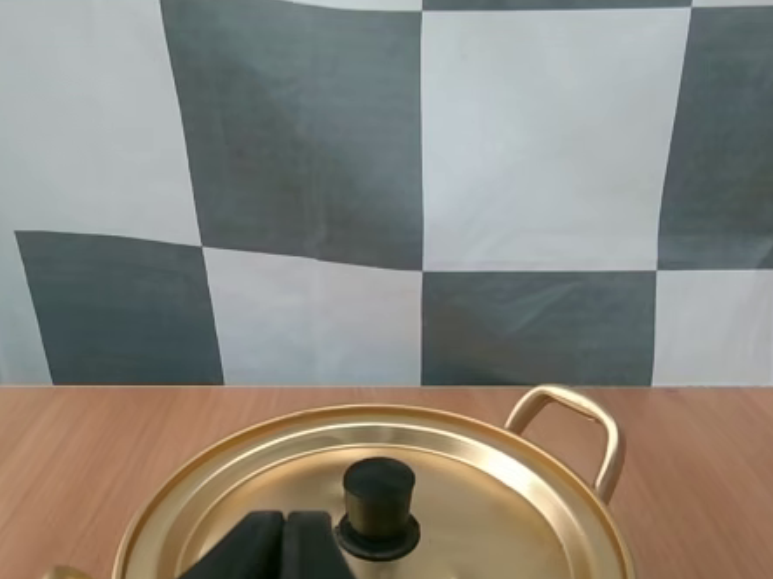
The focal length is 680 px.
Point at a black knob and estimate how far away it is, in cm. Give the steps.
Pixel: (377, 529)
Edges: (378, 457), (378, 558)
Span in the image = 558 - 457 = 101 px
Physical span ≈ 3.4 cm
Distance from the camera = focal length · physical span / span in the image = 680 · 3.4 / 101 = 22.9 cm
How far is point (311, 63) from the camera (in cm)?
41.4
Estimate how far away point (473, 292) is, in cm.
44.8
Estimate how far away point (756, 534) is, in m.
0.330
